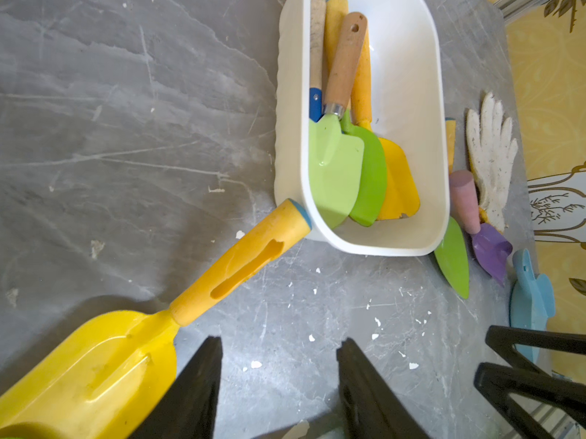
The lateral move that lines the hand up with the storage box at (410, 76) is 14.8 centimeters right.
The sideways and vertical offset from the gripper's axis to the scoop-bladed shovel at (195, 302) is 4.9 centimeters left and 2.7 centimeters down.
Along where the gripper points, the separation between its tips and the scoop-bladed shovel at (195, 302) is 4.9 centimeters.
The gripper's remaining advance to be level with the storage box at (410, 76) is 23.6 centimeters.
